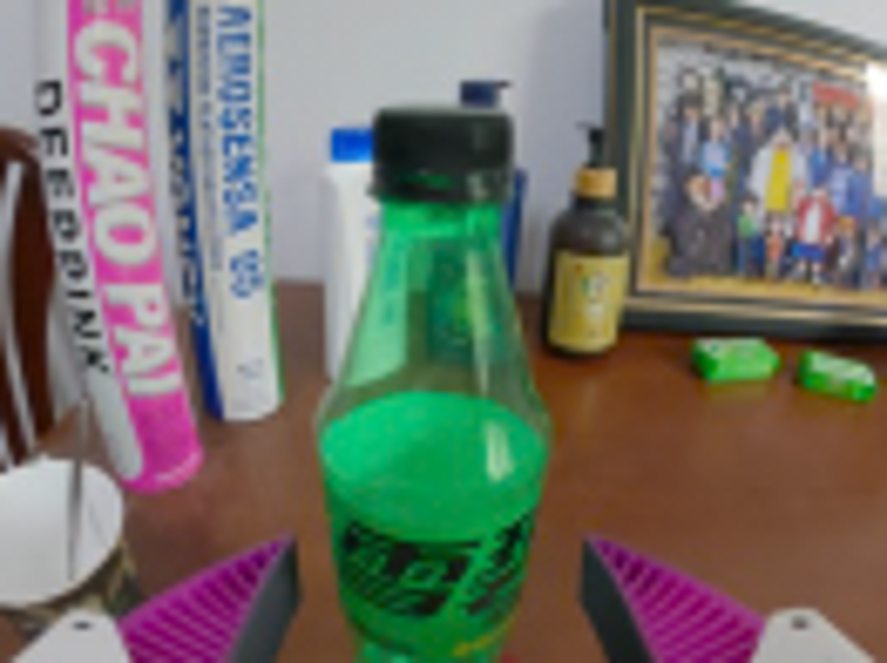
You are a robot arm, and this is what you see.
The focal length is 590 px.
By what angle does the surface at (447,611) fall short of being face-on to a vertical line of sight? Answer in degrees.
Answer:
89°
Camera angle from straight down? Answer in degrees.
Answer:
64°
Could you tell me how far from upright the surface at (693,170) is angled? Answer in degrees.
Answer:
11°
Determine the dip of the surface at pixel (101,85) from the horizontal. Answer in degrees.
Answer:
90°
